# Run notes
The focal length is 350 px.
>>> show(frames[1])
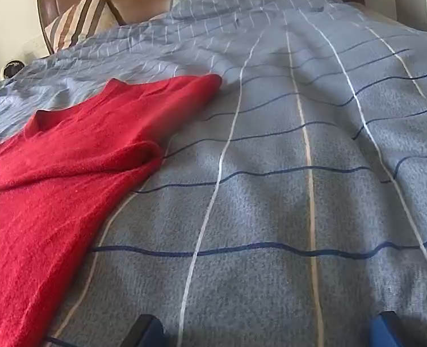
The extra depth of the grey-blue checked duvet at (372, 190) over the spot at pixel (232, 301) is 3.6 cm.
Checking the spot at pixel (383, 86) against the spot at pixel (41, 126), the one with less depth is the spot at pixel (383, 86).
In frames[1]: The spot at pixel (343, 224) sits 12.1 cm from the camera.
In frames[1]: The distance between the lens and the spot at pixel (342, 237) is 11.6 cm.
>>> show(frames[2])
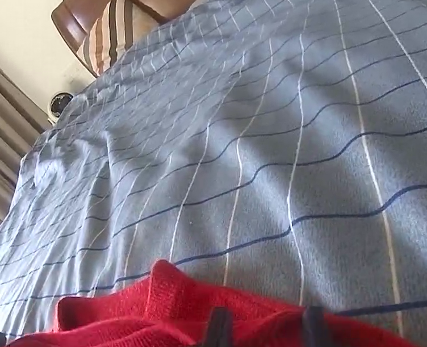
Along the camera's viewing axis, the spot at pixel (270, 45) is 44.4 cm out.
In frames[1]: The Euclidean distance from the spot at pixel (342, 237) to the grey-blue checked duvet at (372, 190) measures 3.5 cm.
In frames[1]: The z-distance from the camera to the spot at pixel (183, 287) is 11.4 cm.
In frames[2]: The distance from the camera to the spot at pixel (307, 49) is 35.1 cm.
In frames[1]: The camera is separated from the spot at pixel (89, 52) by 122.3 cm.
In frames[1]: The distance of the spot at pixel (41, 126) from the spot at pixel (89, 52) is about 92.7 cm.
